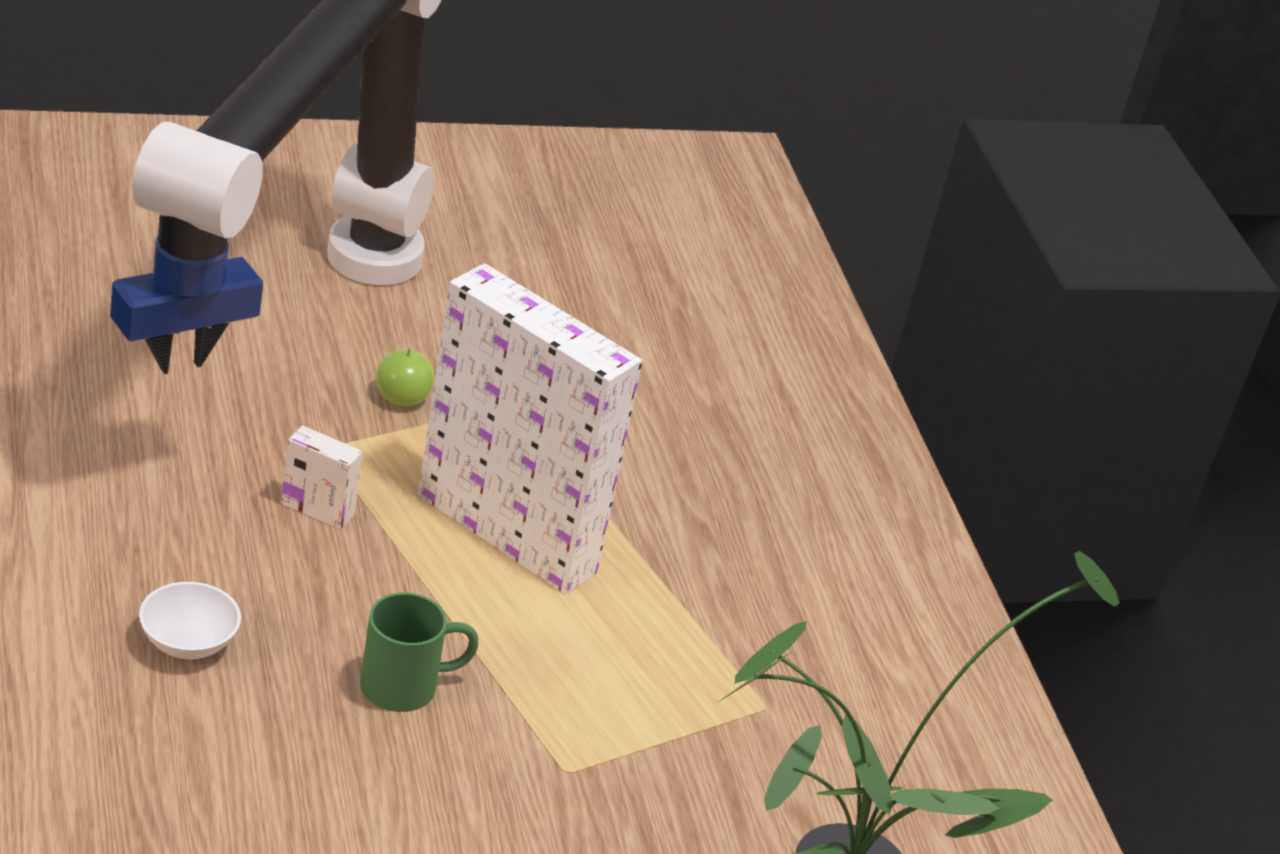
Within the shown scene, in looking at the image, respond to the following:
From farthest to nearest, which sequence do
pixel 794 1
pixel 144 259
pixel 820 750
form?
pixel 794 1
pixel 144 259
pixel 820 750

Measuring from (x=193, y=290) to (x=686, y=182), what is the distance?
0.978m

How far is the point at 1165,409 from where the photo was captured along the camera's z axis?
379.5 centimetres

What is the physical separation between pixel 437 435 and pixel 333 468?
0.380 feet

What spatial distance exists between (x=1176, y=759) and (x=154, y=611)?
6.205ft

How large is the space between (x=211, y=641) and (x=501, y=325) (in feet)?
1.359

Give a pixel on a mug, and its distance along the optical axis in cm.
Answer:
(408, 651), 233.8 cm

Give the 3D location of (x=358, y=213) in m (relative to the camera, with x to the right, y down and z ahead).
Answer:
(-0.325, -0.246, 2.893)

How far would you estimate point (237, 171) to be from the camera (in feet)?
7.643

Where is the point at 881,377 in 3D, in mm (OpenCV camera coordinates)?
(285, -58, 2960)

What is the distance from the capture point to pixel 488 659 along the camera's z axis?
8.079 ft

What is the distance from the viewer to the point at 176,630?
7.926 feet

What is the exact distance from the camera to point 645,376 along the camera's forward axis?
2.881m

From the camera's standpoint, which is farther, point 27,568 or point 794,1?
point 794,1

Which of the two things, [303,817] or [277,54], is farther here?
[277,54]

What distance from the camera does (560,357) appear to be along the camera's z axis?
2.420 meters

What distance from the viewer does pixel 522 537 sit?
256.3 centimetres

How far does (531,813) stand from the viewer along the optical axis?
2312 mm
